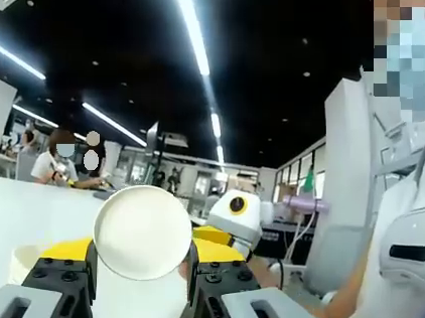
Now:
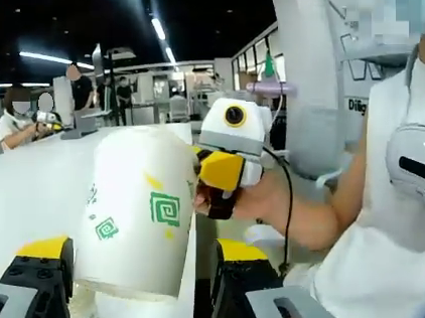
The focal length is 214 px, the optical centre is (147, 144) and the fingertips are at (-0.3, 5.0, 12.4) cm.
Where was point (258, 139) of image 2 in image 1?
[252, 228]
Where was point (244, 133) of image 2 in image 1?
[241, 220]
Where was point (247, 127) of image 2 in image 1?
[244, 216]
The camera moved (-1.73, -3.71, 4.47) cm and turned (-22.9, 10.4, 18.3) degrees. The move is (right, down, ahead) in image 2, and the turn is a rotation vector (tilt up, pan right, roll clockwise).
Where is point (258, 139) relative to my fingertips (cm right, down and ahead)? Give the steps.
Match in image 1: (252, 228)
Lens distortion: too large to triangulate
Depth ≈ 21.8 cm
Right of the camera ≈ 12.5 cm
Down from the camera ≈ -0.6 cm
Offset = (right, down, depth) - fingertips = (12.5, -0.6, 21.8) - (-0.3, 5.0, 12.4) = (12.8, -5.6, 9.4) cm
Is that point where the fingertips would close? no
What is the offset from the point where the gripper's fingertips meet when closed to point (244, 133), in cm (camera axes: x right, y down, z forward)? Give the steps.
Match in image 1: (241, 220)
Lens distortion: too large to triangulate
Depth ≈ 22.6 cm
Right of the camera ≈ 11.0 cm
Down from the camera ≈ -1.3 cm
Offset = (right, down, depth) - fingertips = (11.0, -1.3, 22.6) - (-0.3, 5.0, 12.4) = (11.3, -6.3, 10.2) cm
Is that point where the fingertips would close? no
